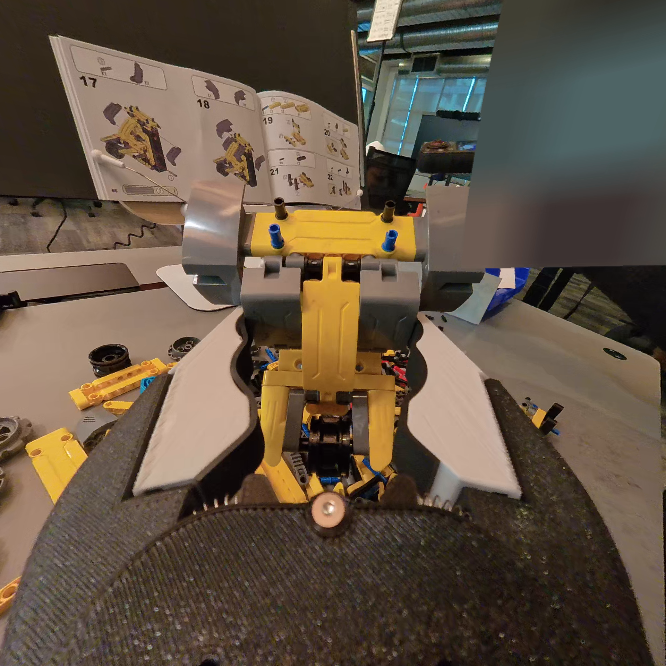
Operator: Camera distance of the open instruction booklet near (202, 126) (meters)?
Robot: 0.304m
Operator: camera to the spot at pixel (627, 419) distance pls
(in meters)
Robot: 0.356m
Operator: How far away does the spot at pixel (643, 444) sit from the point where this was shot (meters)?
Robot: 0.323m
